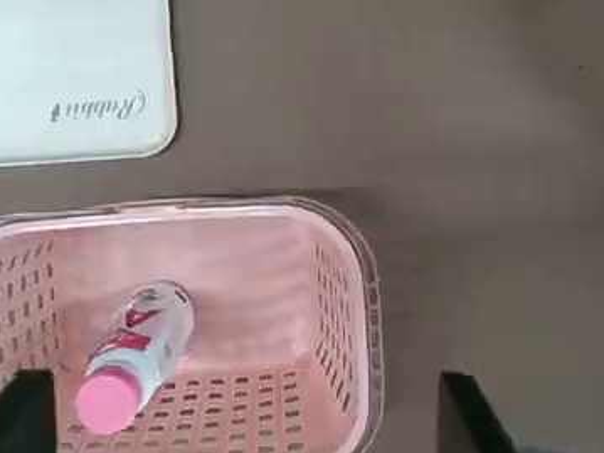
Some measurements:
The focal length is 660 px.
**Question:** Lateral offset direction of the cap at x=108, y=396 relative to the TCP: left or right?
**Answer:** left

**Question:** To aim straight at the pink basket at x=273, y=399, how far up or down in the tool frame should the gripper travel?
**Answer:** 19 centimeters down

